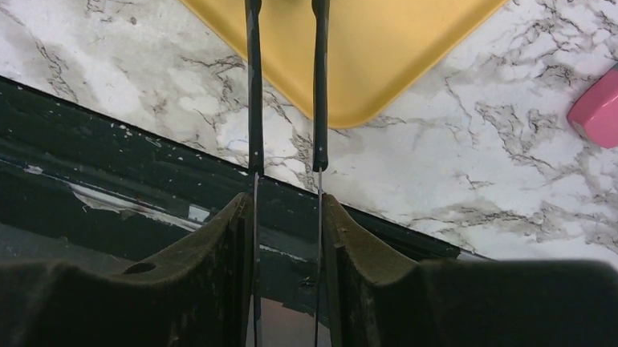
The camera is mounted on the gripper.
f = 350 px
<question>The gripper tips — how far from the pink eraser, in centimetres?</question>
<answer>23.0</answer>
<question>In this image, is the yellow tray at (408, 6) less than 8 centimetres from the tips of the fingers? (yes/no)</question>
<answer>no</answer>
